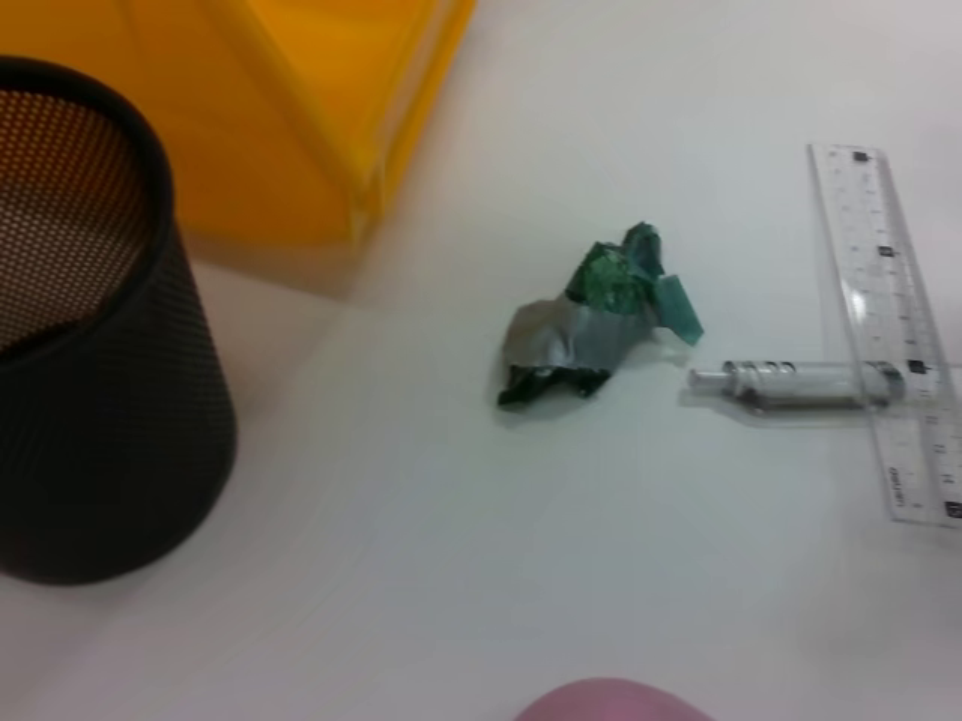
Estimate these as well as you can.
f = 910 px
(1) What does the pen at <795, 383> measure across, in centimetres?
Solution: 1.5 centimetres
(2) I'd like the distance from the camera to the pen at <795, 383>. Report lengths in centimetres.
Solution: 28.0 centimetres
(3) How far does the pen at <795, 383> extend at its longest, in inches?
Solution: 2.6 inches
